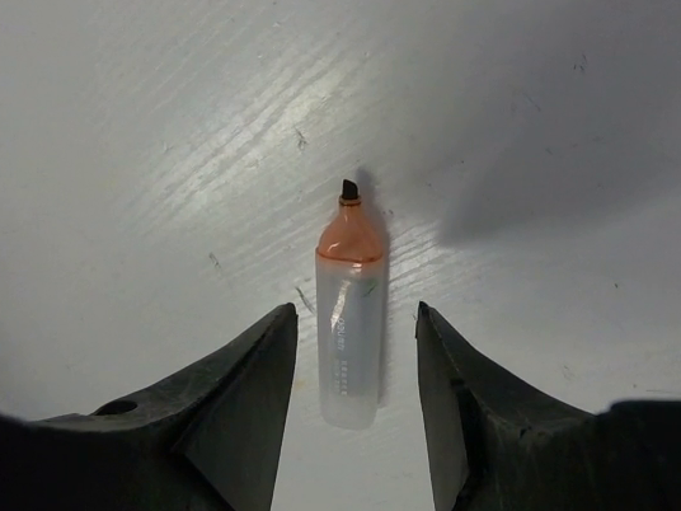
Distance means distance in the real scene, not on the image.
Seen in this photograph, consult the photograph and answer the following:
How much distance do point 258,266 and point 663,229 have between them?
0.457 feet

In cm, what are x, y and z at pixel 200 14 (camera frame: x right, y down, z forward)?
(-4.3, -7.4, 15.5)

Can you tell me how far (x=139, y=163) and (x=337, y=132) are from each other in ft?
0.25

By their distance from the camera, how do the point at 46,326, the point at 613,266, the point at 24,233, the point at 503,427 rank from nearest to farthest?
the point at 503,427
the point at 613,266
the point at 24,233
the point at 46,326

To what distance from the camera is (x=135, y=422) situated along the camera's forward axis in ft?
0.22

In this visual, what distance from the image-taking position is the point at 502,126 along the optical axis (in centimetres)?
14.6

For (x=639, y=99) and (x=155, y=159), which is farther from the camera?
(x=155, y=159)

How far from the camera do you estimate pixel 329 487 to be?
24.3 cm

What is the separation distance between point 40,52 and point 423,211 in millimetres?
141

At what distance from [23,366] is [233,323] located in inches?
5.02

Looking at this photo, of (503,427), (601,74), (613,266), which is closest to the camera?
(503,427)

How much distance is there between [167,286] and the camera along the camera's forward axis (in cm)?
20.9

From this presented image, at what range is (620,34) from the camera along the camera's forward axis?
12.8 cm

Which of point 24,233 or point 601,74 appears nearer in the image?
point 601,74

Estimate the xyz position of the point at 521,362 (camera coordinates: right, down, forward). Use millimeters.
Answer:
(68, 40, 182)

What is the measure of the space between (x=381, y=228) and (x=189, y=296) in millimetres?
88

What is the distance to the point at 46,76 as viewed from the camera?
0.18 m

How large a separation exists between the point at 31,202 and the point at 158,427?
18.1cm

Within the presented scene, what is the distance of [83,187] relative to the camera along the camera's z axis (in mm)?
197

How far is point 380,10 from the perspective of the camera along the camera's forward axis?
141mm

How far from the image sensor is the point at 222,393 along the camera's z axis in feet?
0.28

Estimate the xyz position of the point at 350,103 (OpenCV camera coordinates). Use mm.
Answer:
(3, -47, 155)

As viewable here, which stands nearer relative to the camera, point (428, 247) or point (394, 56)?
point (394, 56)
